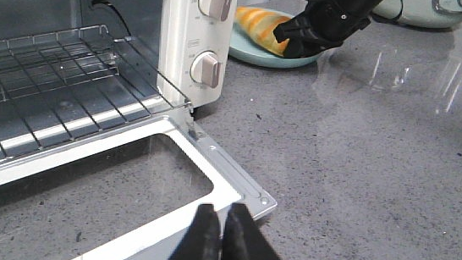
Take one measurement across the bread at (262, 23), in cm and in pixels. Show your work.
True size ≈ 5.9 cm
Edges: (256, 43), (267, 10)
Size in pixels = √((267 - 256)² + (43 - 10)²) = 35 px
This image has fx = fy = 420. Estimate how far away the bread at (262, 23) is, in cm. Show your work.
Depth = focal length × true size / size in pixels = 420 × 5.9 / 35 = 70.8 cm
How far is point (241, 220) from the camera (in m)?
0.099
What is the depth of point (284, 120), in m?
0.510
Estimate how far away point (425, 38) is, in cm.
77.2
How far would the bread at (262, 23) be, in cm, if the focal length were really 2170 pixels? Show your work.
Depth = focal length × true size / size in pixels = 2170 × 5.9 / 35 = 365.8 cm
